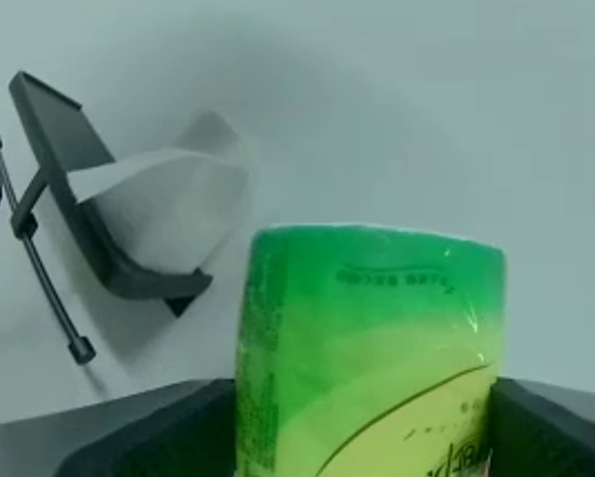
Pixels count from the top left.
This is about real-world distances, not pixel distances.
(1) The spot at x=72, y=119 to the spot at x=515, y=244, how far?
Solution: Best guess: 42.7 centimetres.
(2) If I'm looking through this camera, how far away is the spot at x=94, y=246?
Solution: 20.4 centimetres from the camera.
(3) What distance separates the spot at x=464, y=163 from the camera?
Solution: The spot at x=464, y=163 sits about 22.8 centimetres away.
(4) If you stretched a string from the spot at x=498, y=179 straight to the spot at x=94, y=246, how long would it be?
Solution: It's about 28.1 centimetres.
